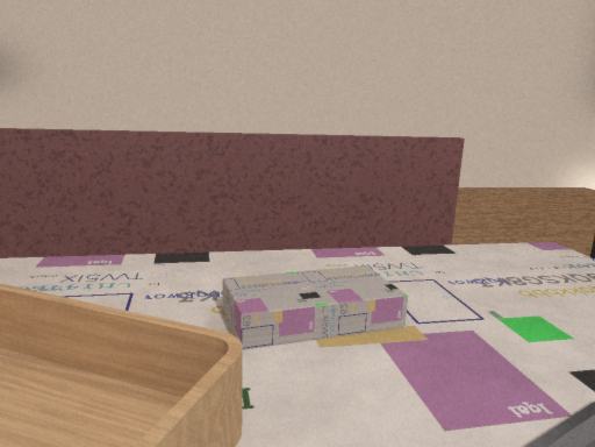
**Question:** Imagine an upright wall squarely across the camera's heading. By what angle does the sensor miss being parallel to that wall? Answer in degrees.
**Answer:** 15°

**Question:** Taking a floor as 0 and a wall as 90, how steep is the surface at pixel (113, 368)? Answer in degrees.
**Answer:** 90°

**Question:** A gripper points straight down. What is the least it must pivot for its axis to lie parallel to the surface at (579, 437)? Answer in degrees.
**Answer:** 0°

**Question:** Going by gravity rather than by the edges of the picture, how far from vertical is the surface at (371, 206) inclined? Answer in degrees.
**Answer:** 0°

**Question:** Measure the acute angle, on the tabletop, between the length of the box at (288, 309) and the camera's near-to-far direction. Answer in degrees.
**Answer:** 70°

